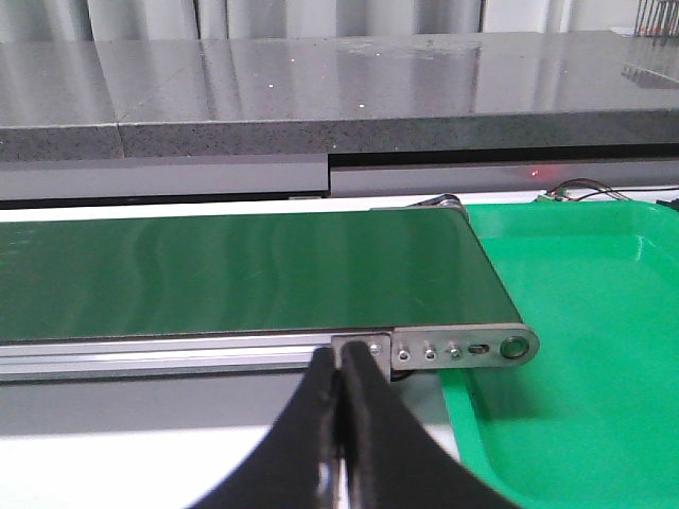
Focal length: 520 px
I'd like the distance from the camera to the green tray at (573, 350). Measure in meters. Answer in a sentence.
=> In this image, the depth of the green tray at (573, 350) is roughly 0.367 meters.
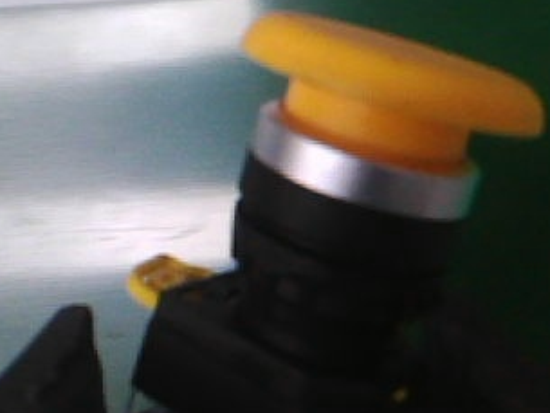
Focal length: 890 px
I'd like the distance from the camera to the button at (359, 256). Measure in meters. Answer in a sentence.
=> In this image, the depth of the button at (359, 256) is roughly 0.103 meters.
